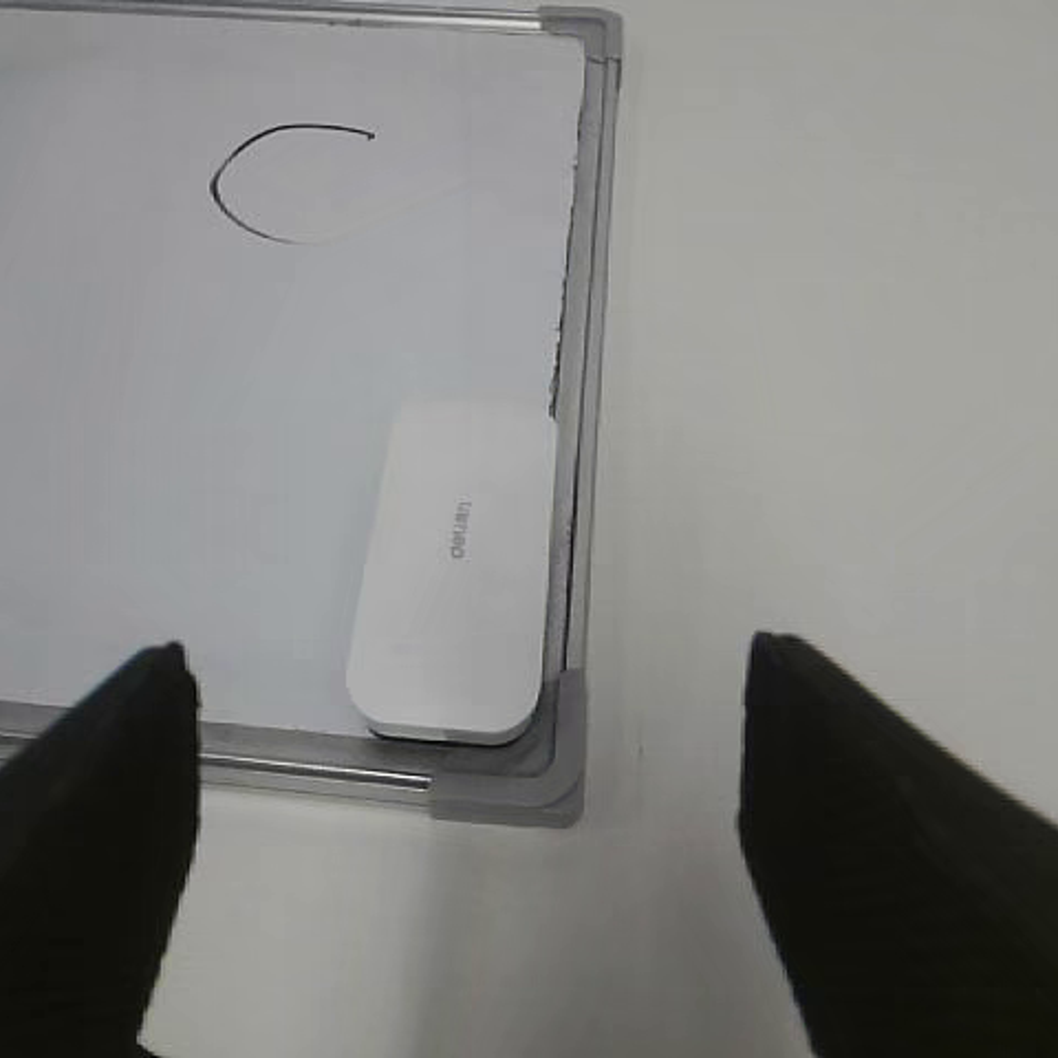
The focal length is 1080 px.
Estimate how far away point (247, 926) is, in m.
0.31
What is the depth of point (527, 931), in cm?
31.1
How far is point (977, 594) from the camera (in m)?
0.38
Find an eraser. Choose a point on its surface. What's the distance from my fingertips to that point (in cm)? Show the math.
Where the fingertips would meet: at (466, 715), depth ≈ 12.1 cm
Eraser: at (452, 569), depth ≈ 35.3 cm
Forward = object depth − fingertip depth = 35.3 − 12.1 = 23.2 cm
Right of the fingertips ≈ -0.7 cm
Down from the fingertips ≈ 0.1 cm
Distance = √(forward² + right² + down²) = √(23.2² + (-0.7)² + 0.1²) = 23.2 cm
